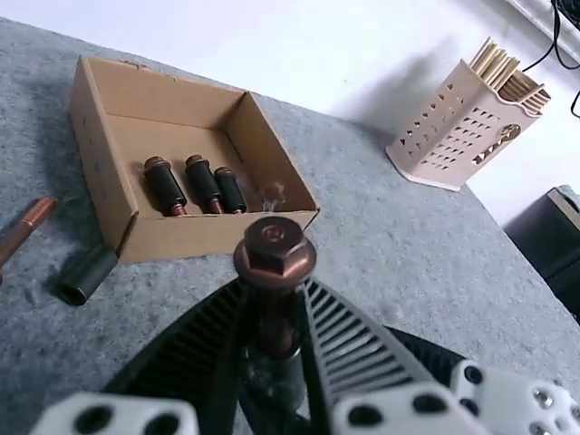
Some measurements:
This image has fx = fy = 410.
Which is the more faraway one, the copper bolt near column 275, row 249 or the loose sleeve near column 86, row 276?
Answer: the loose sleeve
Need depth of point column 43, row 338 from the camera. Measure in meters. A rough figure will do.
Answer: 0.21 m
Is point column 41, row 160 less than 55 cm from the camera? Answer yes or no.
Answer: yes
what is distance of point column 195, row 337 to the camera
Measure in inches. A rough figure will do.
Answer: 4 in
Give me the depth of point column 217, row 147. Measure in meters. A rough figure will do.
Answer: 0.39 m
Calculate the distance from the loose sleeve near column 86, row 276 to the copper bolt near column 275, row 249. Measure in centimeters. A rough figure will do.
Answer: 17 cm
